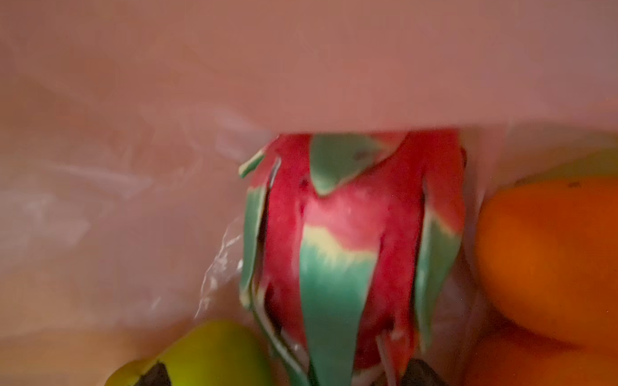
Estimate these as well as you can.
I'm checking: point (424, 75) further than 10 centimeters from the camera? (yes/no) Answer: yes
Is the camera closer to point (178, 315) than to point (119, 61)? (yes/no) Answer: yes
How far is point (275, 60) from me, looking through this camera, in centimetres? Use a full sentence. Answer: The z-distance from the camera to point (275, 60) is 21.2 centimeters.
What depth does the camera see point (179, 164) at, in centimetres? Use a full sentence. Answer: The z-distance from the camera to point (179, 164) is 20.0 centimeters.
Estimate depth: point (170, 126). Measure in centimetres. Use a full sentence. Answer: Looking through the camera, point (170, 126) is about 20.8 centimeters away.
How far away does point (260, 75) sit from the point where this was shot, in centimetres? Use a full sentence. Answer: Point (260, 75) appears at a camera distance of 21.1 centimeters.
